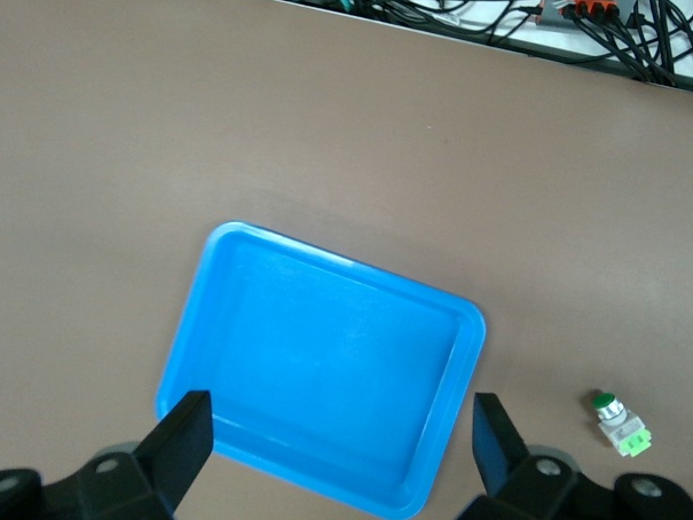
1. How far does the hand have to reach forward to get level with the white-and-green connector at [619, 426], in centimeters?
29.9 cm
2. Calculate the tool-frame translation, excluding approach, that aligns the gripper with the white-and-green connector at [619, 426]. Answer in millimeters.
279 mm right, 155 mm down
